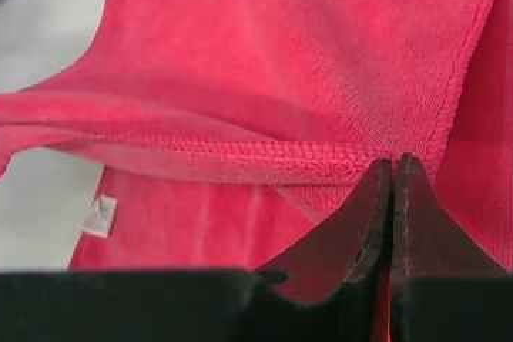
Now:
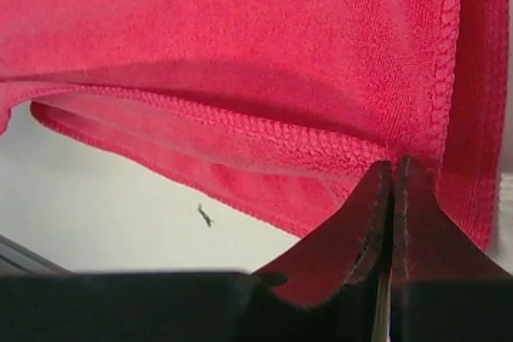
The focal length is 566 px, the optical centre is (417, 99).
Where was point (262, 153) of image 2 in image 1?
moved
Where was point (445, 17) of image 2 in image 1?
hidden
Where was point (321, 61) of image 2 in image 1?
hidden
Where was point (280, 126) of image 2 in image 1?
moved
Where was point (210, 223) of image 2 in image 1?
out of view
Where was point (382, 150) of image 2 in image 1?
moved
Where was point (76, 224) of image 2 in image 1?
out of view
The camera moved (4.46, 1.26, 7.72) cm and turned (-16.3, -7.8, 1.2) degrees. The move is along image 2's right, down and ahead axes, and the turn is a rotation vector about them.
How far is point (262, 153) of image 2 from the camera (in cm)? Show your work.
Match in image 1: it moved, so can't triangulate
Estimated depth ≈ 20.1 cm
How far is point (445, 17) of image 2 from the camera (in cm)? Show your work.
Match in image 1: hidden, so can't triangulate
Estimated depth ≈ 16.3 cm
